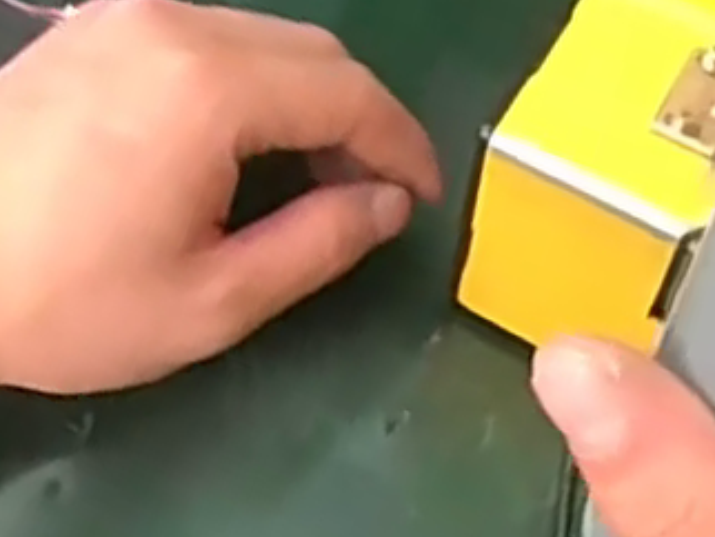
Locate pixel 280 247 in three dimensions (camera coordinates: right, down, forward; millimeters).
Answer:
(-17, -5, 307)

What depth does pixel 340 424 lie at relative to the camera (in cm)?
34.3

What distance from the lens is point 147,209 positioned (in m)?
0.281

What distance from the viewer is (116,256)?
28.2 centimetres

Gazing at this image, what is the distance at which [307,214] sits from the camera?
1.028 ft

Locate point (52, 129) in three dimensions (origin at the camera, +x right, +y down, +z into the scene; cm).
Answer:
(-6.4, -2.9, 29.0)

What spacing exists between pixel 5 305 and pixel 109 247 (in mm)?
24

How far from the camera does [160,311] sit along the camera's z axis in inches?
11.49

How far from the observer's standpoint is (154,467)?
33.3 centimetres

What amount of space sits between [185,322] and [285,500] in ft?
0.194

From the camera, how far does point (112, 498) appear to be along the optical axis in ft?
1.078

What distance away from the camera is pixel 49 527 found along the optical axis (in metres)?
0.323

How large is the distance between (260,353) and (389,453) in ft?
0.134

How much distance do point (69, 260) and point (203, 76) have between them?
0.151 ft

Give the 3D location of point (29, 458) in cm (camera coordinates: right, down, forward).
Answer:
(-7.7, 4.4, 33.2)

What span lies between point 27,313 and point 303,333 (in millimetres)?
89

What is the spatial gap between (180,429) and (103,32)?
0.327ft

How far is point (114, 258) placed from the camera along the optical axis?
0.283m
